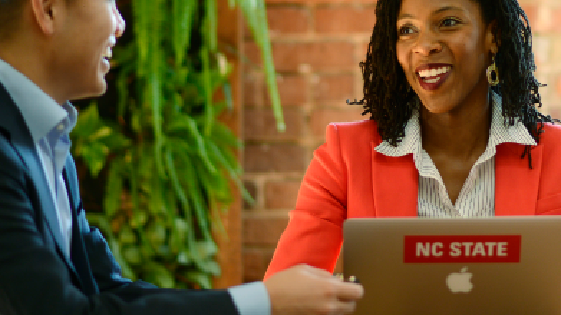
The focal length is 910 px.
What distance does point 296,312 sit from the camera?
1289mm

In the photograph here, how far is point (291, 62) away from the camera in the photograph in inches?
101

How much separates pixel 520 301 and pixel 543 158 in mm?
635

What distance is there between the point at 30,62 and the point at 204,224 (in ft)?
3.10

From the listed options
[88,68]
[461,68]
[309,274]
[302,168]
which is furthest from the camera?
[302,168]

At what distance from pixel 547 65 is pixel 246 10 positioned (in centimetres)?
87

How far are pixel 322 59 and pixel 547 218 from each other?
4.33ft

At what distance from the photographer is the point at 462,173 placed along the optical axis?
1.99 metres

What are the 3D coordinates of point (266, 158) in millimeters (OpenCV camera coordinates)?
(-40, 2, 2592)

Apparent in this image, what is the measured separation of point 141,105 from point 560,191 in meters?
1.10

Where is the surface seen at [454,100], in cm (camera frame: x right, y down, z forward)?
(38, -13, 201)

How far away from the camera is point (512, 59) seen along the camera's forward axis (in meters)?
2.04

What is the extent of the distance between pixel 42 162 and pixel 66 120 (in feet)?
0.29

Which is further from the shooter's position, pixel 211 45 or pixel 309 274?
pixel 211 45

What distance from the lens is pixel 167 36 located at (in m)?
2.35

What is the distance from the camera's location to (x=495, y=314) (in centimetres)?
135

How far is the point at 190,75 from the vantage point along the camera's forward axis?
2398mm

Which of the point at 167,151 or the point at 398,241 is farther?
the point at 167,151

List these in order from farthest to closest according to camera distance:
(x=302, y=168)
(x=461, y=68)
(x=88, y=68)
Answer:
1. (x=302, y=168)
2. (x=461, y=68)
3. (x=88, y=68)

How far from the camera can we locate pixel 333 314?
51.0 inches

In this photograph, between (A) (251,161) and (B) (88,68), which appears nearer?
(B) (88,68)

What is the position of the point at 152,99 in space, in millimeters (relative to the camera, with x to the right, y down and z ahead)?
(-317, -145, 2282)

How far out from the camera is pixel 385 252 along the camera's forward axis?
1340 millimetres
